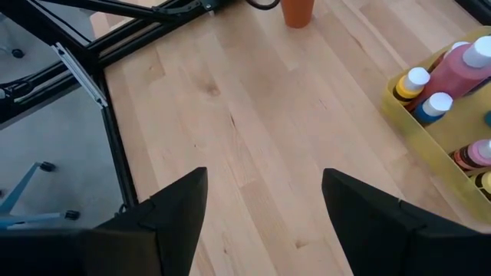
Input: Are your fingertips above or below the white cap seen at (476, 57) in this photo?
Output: below
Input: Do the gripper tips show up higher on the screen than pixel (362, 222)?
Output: yes
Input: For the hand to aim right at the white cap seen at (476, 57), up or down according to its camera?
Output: up
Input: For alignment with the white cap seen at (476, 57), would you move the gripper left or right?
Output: right
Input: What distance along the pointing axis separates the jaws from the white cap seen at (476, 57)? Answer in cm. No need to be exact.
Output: around 20 centimeters
